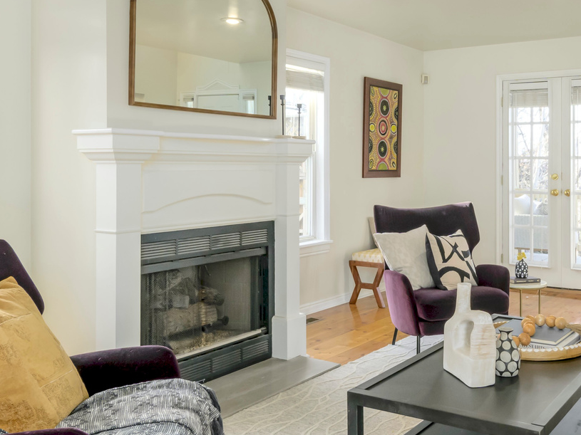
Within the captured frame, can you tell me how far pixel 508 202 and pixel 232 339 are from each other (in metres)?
3.26

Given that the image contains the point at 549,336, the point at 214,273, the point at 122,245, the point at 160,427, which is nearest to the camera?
the point at 160,427

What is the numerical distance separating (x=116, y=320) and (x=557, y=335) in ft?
6.28

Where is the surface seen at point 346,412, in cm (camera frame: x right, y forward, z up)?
(28, 315, -88)

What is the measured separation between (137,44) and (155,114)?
1.12 ft

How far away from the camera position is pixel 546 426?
72.6 inches

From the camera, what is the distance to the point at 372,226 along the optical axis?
18.9 ft

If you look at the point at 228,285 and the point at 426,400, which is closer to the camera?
the point at 426,400

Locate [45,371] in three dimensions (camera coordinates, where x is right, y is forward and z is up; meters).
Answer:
(-0.68, 2.16, -0.43)

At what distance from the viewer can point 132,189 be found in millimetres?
3164

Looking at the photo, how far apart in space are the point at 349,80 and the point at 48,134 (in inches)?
106

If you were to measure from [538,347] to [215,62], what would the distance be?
2171 mm

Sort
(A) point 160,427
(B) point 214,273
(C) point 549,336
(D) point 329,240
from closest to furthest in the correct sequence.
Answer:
(A) point 160,427
(C) point 549,336
(B) point 214,273
(D) point 329,240

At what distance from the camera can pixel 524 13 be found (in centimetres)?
463

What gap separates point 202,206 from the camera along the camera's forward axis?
355 cm

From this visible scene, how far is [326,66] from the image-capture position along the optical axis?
515 cm

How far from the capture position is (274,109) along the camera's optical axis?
391 cm

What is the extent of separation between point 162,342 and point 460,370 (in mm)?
1764

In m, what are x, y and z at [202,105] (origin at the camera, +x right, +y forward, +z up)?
(-0.43, 3.53, 0.59)

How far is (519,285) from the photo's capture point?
4.05 meters

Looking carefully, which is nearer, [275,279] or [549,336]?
[549,336]

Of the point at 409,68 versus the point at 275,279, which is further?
the point at 409,68

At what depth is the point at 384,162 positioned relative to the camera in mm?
5869
